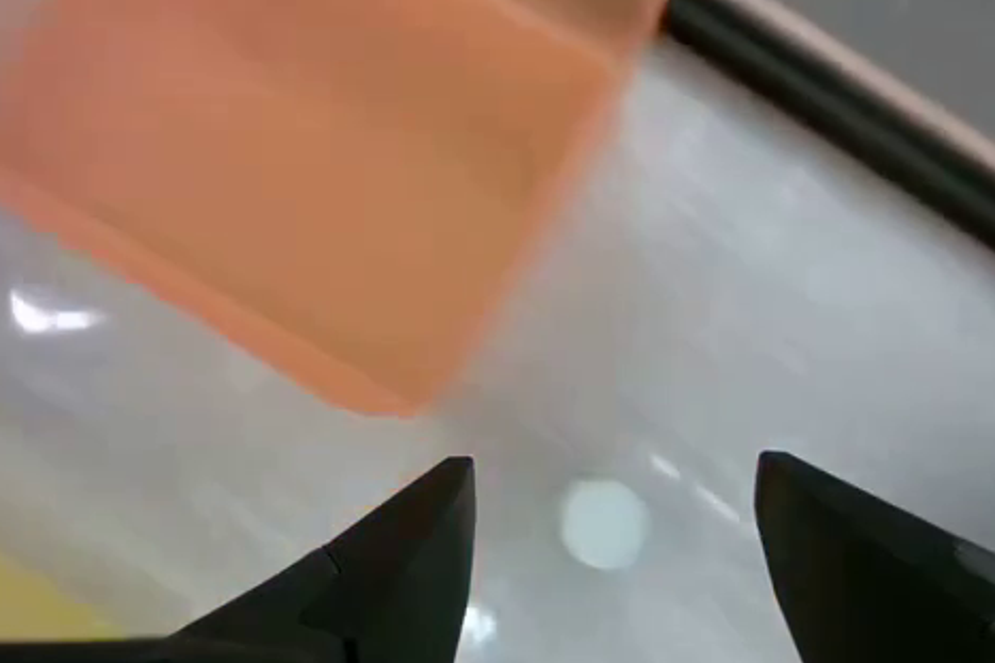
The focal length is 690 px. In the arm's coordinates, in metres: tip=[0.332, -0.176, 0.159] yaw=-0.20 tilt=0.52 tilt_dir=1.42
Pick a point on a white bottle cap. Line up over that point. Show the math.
White bottle cap: at (606, 523)
Where the gripper would land: (608, 487)
Offset right in the image ≈ -0.001 m
Offset up in the image ≈ -0.014 m
Image right, in the arm's axes = (cos(yaw), sin(yaw)) = (cos(-0.20), sin(-0.20)) = (0.980, -0.199)
Image up, in the arm's axes = (-sin(yaw), cos(yaw)) = (0.199, 0.980)
Move = offset right × image right + offset up × image up = -0.001 × (0.980, -0.199) + (-0.014) × (0.199, 0.980) = (-0.004, -0.014) m
Target = tip + move = (0.332, -0.176) + (-0.004, -0.014) = (0.328, -0.190) m
Distance to move = √((-0.004)² + (-0.014)²) = 0.015 m
Already lined up (within 0.02 m)? 0.015 < 0.02, so yes
